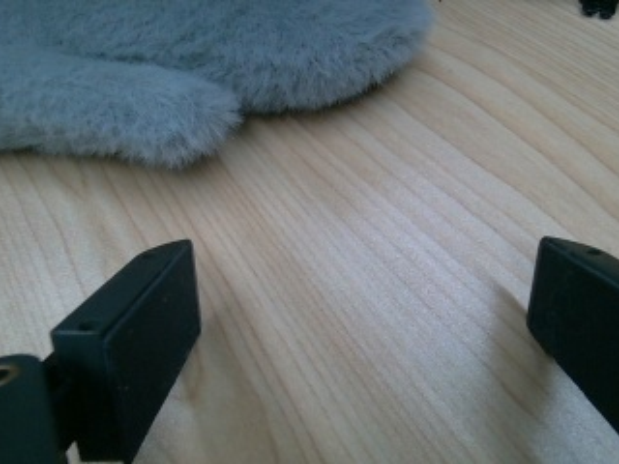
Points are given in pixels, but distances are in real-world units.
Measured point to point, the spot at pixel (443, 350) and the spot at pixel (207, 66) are 97 millimetres apart.
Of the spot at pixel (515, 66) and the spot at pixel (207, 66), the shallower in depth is the spot at pixel (207, 66).
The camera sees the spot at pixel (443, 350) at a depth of 97 millimetres.
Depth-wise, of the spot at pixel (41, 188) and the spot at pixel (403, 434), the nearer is the spot at pixel (403, 434).
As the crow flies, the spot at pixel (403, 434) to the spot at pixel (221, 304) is 51 millimetres.
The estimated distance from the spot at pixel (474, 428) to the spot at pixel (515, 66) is 118 millimetres.
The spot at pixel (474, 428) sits 89 millimetres from the camera.
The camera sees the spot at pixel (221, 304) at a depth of 105 millimetres.
